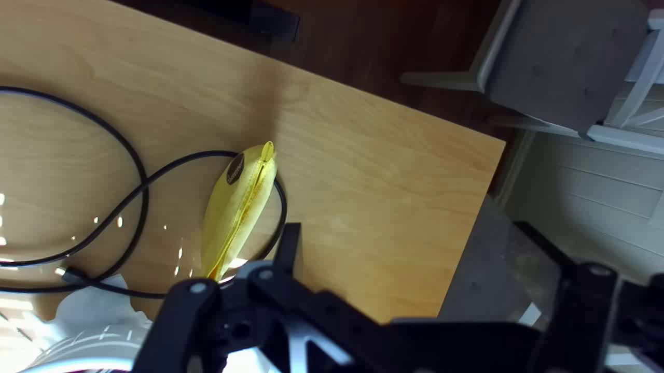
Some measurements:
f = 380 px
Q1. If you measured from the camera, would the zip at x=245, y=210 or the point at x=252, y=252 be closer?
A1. zip at x=245, y=210

